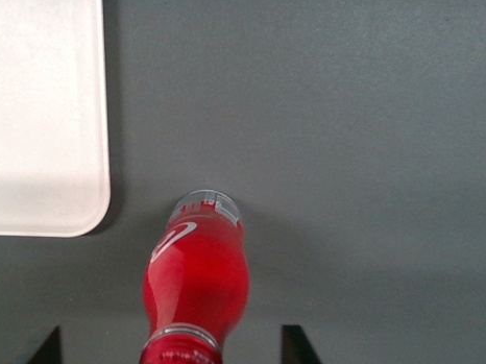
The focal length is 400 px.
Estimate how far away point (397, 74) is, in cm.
27.1
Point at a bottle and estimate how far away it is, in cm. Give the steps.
Pixel: (197, 274)
Endpoints: (145, 306), (240, 316)
Apparent span = √((240 − 145)² + (316 − 306)²) = 96 px
Actual span ≈ 4.1 cm
Distance from the camera = focal length × actual span ÷ apparent span = 400 × 4.1 ÷ 96 = 17.1 cm
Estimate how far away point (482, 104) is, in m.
0.272
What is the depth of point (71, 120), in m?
0.290
